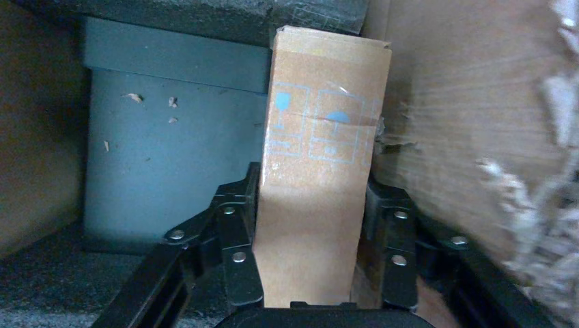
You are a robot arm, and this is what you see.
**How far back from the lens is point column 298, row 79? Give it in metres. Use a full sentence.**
Point column 298, row 79 sits 0.126m from the camera.

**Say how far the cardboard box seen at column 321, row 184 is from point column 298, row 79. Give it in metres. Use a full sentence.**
Measured in 3D, the distance from the cardboard box seen at column 321, row 184 to point column 298, row 79 is 0.047m.

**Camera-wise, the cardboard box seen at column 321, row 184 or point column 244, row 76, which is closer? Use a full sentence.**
Out of the cardboard box seen at column 321, row 184 and point column 244, row 76, closest to the camera is the cardboard box seen at column 321, row 184.

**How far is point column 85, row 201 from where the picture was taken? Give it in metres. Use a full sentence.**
In camera coordinates, point column 85, row 201 has a depth of 0.296m.

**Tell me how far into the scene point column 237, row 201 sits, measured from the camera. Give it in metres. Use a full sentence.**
Seen from the camera, point column 237, row 201 lies at a depth of 0.123m.

